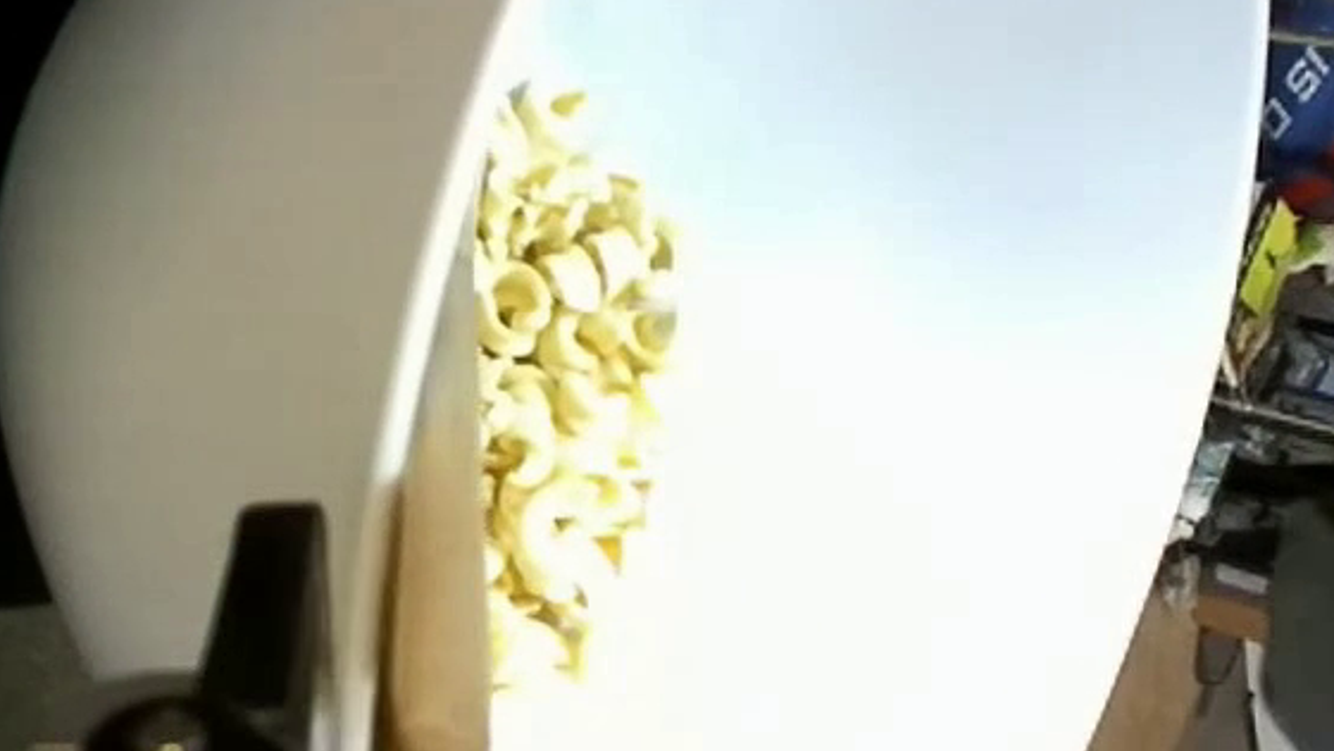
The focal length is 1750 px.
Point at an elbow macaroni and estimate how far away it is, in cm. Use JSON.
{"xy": [575, 244], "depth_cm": 40.5}
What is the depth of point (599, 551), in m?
0.397
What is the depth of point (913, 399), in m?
0.411
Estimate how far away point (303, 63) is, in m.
0.201
